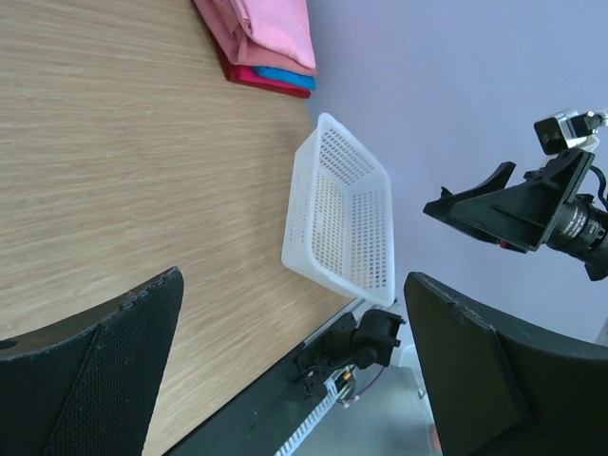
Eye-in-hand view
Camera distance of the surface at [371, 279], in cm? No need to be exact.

Approx. 79 cm

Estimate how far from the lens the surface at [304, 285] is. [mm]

Approx. 712 mm

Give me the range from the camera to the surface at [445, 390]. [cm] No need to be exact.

Approx. 11 cm

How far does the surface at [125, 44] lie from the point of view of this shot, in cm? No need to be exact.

Approx. 57 cm

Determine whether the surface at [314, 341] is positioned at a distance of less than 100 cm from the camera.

Yes

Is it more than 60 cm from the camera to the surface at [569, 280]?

Yes

